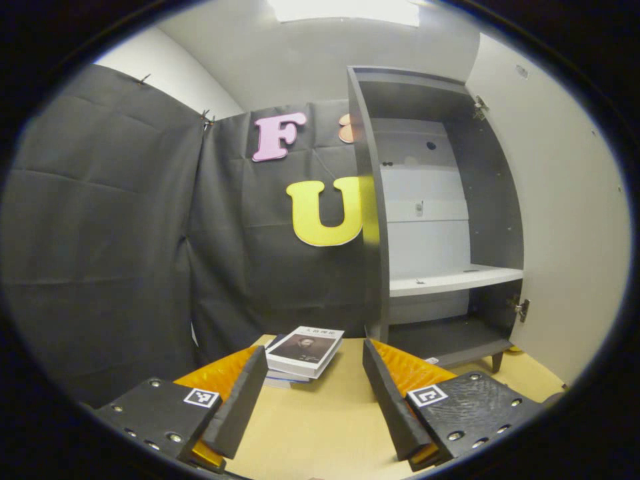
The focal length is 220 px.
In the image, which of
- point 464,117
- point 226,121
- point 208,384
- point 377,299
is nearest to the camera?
point 208,384

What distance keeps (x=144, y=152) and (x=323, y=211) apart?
87.1 cm

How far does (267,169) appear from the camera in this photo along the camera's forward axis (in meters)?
0.948

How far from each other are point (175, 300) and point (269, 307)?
1.416 feet

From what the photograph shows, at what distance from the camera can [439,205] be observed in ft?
2.068

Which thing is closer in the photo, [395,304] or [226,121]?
[395,304]

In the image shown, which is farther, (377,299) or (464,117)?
(464,117)

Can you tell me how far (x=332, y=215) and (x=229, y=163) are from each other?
0.622 metres

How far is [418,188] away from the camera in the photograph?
64.7 centimetres

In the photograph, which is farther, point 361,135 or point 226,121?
point 226,121

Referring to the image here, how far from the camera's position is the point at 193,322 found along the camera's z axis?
2.735 feet

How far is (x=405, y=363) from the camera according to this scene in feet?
0.332

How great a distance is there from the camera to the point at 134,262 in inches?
22.33

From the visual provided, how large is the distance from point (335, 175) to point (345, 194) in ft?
0.419

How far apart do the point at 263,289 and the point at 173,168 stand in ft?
2.590

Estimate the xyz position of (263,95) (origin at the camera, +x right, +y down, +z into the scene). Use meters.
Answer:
(-0.668, -2.018, 1.974)

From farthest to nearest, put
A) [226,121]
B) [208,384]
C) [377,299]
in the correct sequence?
[226,121] > [377,299] > [208,384]

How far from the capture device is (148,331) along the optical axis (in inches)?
21.60

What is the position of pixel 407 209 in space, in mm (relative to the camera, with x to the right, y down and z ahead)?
(284, -115, 647)

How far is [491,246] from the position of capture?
0.478 metres

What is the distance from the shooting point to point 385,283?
0.356 metres

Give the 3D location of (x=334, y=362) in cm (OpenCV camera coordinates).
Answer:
(5.2, 46.7, 60.7)

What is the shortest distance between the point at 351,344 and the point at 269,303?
0.400 metres
